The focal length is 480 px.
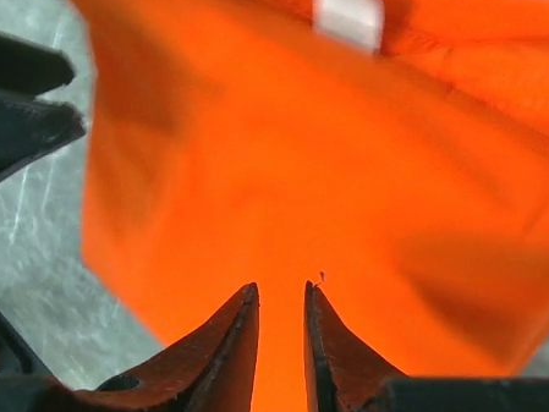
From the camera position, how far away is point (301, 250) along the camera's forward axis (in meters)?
0.200

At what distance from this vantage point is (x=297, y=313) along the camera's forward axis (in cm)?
21.0

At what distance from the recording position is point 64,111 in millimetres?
190

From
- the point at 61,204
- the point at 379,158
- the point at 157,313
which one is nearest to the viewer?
the point at 379,158

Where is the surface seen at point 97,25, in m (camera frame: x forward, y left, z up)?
(0.233, 0.083, 0.084)

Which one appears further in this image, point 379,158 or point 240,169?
point 240,169

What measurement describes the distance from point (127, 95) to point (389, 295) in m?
0.156

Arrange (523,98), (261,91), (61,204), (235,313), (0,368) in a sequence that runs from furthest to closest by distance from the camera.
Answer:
(0,368) → (61,204) → (261,91) → (523,98) → (235,313)

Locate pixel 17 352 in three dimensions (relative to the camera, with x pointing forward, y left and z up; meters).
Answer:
(0.501, 0.267, -0.153)

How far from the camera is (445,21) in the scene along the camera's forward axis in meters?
0.155

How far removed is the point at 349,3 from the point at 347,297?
108 millimetres

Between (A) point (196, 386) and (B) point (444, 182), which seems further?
(B) point (444, 182)

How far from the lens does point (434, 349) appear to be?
0.556 ft

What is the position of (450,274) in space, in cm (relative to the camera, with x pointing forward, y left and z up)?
(15.8, -5.9, -2.3)

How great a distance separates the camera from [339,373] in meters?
0.078

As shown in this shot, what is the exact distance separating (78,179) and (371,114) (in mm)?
243

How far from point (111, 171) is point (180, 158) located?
5.7 cm

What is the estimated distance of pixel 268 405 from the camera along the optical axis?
0.235m

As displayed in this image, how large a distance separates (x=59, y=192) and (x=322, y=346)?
0.319 m

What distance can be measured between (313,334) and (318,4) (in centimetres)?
12.3

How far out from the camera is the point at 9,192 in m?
0.419

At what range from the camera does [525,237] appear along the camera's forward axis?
0.139 metres

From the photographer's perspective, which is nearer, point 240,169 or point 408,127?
point 408,127
